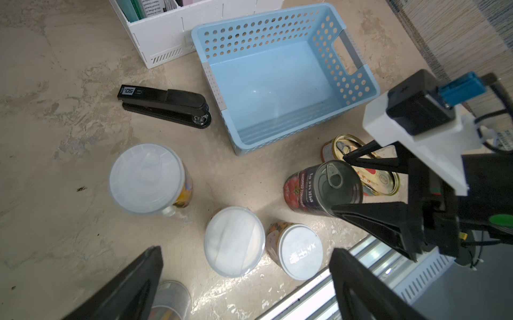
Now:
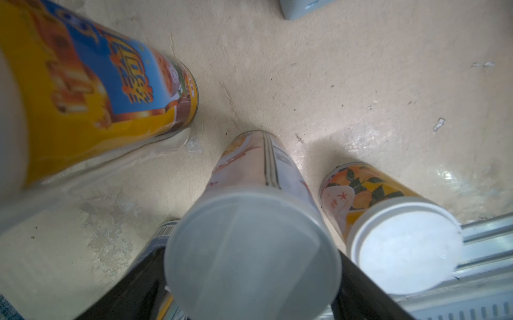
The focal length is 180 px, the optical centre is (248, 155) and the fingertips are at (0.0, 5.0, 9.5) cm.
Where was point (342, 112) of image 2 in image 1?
[267, 195]
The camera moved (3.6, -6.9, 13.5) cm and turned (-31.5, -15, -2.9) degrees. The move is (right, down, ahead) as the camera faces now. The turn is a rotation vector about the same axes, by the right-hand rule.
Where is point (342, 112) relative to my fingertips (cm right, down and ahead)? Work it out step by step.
Match in image 1: (267, 195)
Lens distortion: small, but non-square pixels can throw off triangulation
Depth by eye ≈ 16.0 cm
Right of the camera ≈ 8.4 cm
Down from the camera ≈ -3.6 cm
From the fingertips = (right, down, depth) − fingertips = (8.4, -3.6, 16.0) − (0.0, 5.0, 9.5) = (8.4, -8.6, 6.5) cm
Would closing now pinch that exact spot? no
